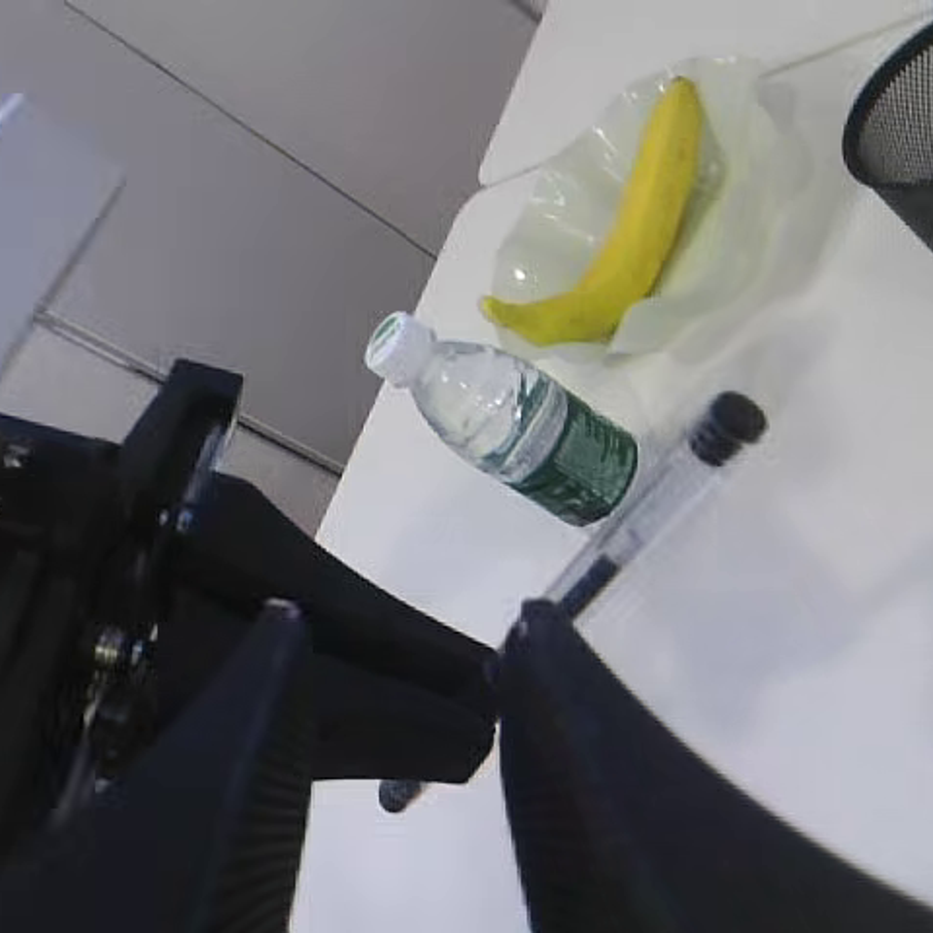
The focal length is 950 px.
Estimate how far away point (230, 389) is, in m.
0.238
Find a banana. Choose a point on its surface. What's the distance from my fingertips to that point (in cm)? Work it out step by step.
Where the fingertips would meet: at (400, 629), depth ≈ 12.1 cm
Banana: at (638, 216), depth ≈ 59.4 cm
Ahead = object depth − fingertip depth = 59.4 − 12.1 = 47.3 cm
Right of the fingertips ≈ 14.3 cm
Down from the fingertips ≈ -15.8 cm
Straight-line distance = √(ahead² + right² + down²) = √(47.3² + 14.3² + (-15.8)²) = 51.9 cm
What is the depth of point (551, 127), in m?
0.841
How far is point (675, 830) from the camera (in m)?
0.071
